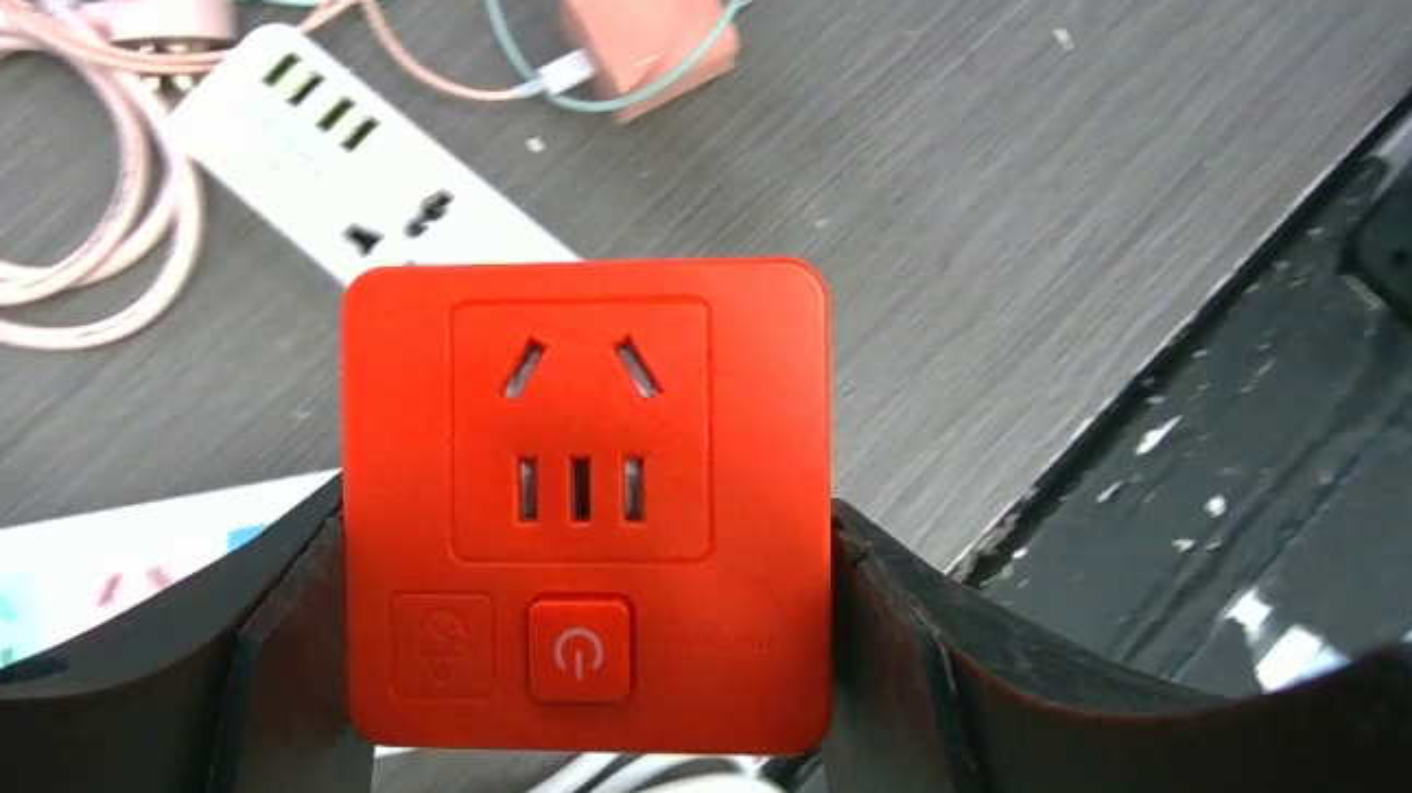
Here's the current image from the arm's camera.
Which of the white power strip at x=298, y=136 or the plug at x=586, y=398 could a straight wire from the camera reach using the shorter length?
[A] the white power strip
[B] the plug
[B] the plug
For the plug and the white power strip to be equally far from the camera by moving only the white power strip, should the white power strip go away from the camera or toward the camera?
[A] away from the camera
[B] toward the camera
[B] toward the camera
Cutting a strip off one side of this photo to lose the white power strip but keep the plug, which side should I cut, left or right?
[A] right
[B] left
[B] left
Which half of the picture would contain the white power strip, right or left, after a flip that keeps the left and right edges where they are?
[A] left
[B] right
[A] left
